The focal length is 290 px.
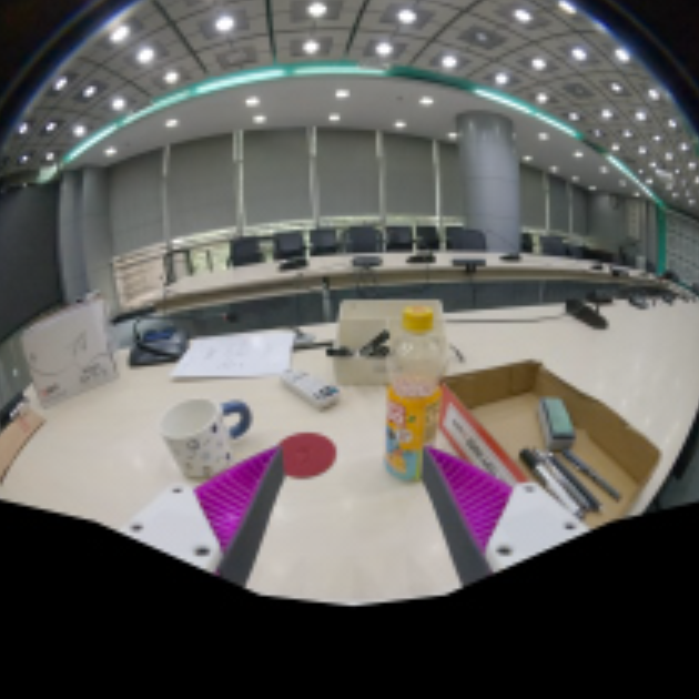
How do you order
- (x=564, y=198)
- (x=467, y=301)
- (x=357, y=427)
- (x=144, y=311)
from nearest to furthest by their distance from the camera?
(x=357, y=427), (x=467, y=301), (x=144, y=311), (x=564, y=198)

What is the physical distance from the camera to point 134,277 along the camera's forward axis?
4184 mm

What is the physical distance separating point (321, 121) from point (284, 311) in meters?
4.23

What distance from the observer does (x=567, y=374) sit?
0.51 meters

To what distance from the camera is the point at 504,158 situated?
3.19 m

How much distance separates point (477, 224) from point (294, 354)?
4.22 metres

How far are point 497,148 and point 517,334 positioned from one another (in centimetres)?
421.8

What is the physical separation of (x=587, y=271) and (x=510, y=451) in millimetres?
2913

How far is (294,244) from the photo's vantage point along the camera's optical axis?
4.67 meters

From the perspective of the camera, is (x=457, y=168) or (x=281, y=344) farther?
(x=457, y=168)

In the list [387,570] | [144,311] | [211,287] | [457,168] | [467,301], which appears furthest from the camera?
[457,168]

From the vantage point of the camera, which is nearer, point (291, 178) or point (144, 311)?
point (144, 311)

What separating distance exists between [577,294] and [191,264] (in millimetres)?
5696

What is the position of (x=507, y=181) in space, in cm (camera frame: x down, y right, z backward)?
(-251.4, 237.6, -334.3)

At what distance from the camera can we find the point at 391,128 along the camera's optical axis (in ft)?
14.47

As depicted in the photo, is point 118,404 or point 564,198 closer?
point 118,404

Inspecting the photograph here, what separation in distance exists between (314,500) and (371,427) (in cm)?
15.6

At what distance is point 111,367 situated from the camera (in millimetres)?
581

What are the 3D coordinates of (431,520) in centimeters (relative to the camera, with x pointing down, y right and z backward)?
(19.0, 8.9, -27.2)

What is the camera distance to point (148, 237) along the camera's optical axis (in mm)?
4026

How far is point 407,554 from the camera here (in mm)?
236

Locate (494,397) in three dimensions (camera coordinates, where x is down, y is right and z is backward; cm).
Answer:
(8.4, 24.9, -45.4)

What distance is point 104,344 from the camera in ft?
1.82
